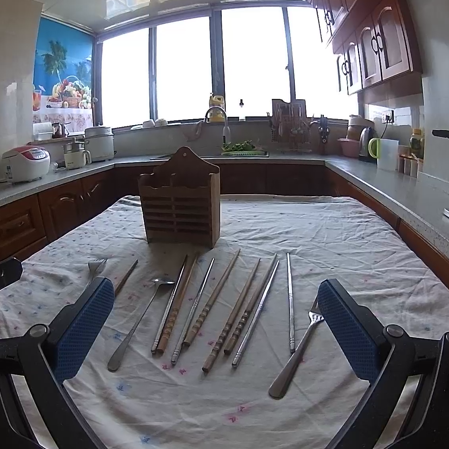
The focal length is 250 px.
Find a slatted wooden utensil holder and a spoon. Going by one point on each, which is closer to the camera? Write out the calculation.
Slatted wooden utensil holder: pixel (182, 206), depth ≈ 45.1 cm
Spoon: pixel (123, 350), depth ≈ 21.9 cm
Compare the depths: 21.9 < 45.1
Closer: spoon
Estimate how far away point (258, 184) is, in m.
1.483
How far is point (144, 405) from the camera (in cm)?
15.5
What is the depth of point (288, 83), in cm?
190.1
